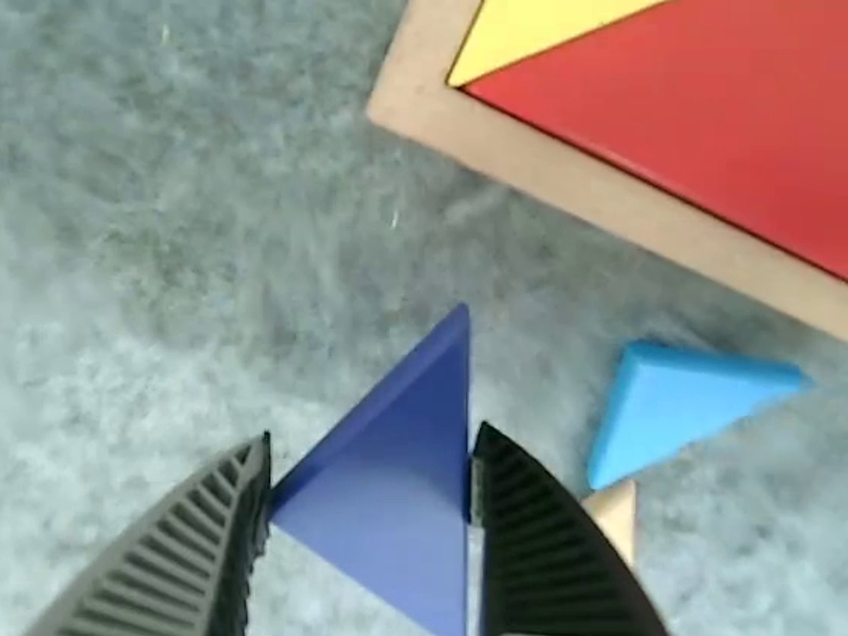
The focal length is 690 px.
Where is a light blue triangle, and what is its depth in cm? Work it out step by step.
Location: (679, 405)
Endpoints: (651, 342), (699, 438)
Size in the image = sqrt((699 - 651)**2 + (438 - 342)**2) = 107 px
Real size ~ 2.3 cm
Depth = focal length * real size / size in the image = 690 * 2.3 / 107 = 14.8 cm
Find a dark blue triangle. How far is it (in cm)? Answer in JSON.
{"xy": [390, 488], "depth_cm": 11.8}
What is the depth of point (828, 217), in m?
0.124
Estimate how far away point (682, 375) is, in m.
0.139
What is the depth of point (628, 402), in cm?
14.2
